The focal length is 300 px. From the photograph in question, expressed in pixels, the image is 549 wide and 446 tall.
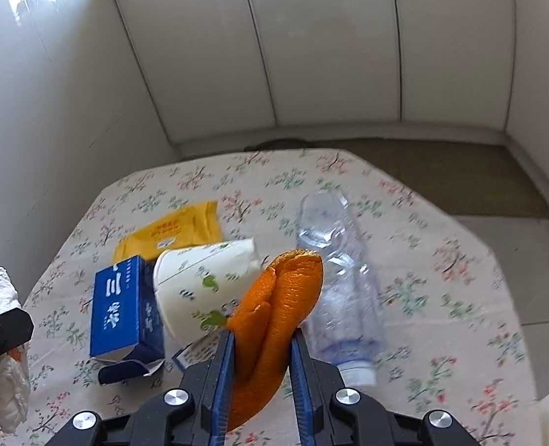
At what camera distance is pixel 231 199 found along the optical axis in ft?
1.26

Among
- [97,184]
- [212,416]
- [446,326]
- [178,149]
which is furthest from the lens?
[178,149]

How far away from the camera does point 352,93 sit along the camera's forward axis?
0.85 meters

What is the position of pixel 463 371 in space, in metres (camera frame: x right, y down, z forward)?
(0.151, 0.109, 0.183)

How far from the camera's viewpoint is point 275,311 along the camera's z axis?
0.11 meters

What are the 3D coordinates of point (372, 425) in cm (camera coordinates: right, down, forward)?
(2.5, 4.9, 6.1)

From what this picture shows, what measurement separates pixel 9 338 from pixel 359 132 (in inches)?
39.93

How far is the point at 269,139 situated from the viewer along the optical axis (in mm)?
1021

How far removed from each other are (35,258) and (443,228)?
70.2cm

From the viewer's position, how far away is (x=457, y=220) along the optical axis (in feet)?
2.13

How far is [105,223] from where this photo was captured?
0.42 m

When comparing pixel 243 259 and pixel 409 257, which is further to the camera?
pixel 409 257

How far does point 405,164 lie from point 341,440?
89.8cm

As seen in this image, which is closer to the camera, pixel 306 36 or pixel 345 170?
pixel 345 170

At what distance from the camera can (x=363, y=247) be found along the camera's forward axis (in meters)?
0.24

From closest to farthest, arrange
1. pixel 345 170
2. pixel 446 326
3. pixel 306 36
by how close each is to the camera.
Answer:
pixel 446 326 < pixel 345 170 < pixel 306 36

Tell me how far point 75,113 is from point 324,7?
0.70 metres

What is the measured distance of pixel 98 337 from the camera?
0.22 meters

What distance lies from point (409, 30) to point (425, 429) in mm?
933

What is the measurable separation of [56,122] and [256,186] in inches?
20.92

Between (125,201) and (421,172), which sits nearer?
(125,201)

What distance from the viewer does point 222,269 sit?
215 mm

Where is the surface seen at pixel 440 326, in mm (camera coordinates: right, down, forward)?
(141, 82, 217)
